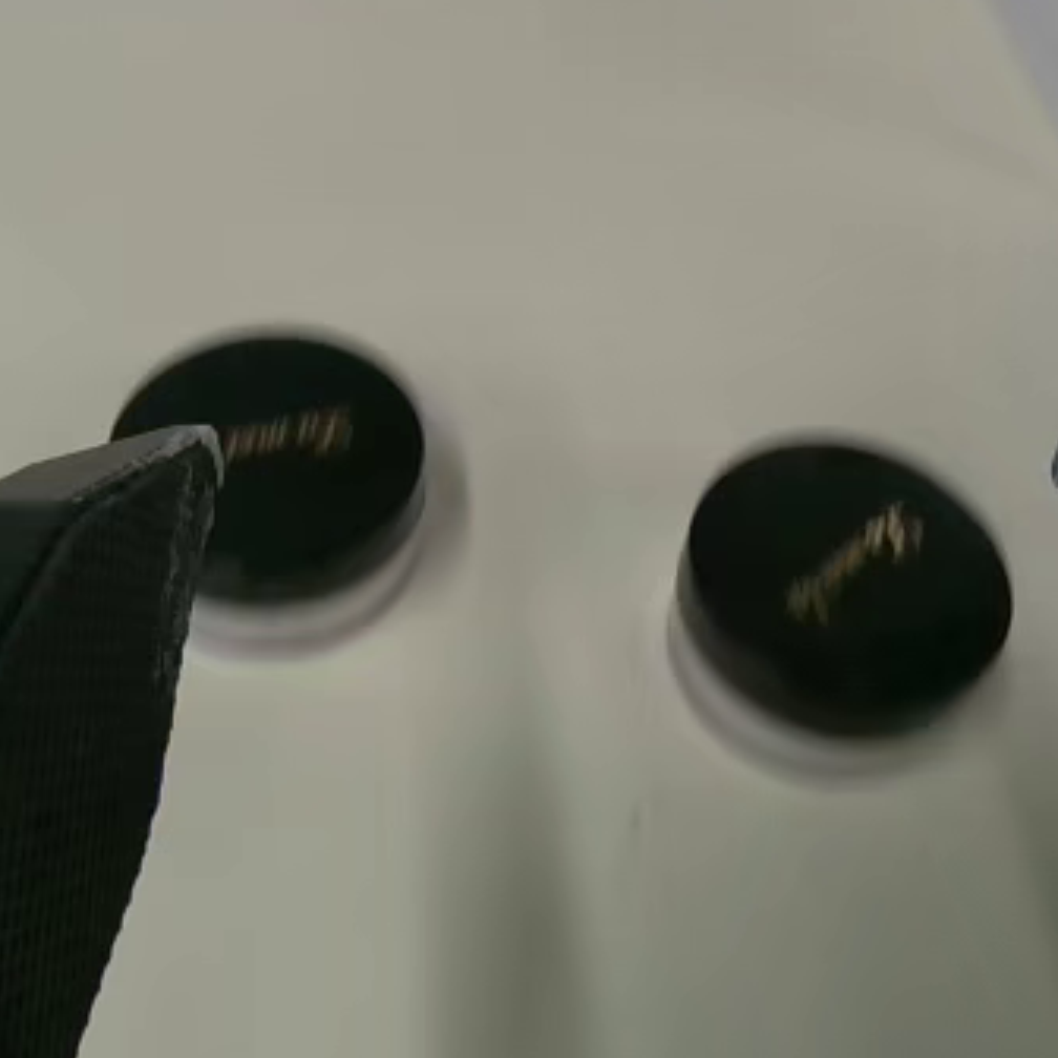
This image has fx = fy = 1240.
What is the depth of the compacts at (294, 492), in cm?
21.5
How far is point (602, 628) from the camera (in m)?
0.21
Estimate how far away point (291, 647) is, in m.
0.20
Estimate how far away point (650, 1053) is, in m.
0.17
